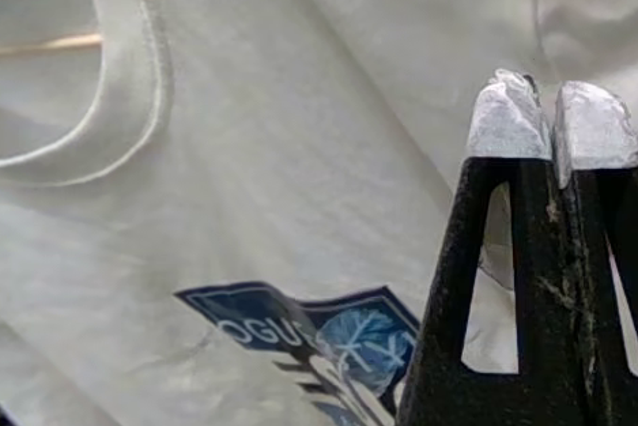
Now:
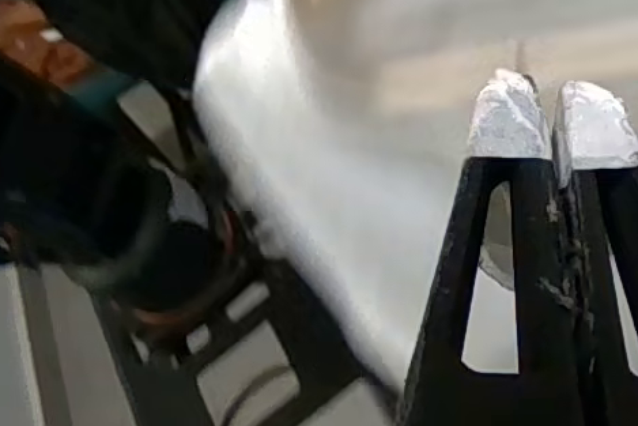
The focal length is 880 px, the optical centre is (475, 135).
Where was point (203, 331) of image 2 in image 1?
out of view
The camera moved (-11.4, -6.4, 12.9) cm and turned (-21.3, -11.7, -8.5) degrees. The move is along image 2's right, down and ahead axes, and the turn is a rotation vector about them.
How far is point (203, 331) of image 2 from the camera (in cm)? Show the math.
Match in image 1: out of view, so can't triangulate
Estimated depth ~ 56.5 cm
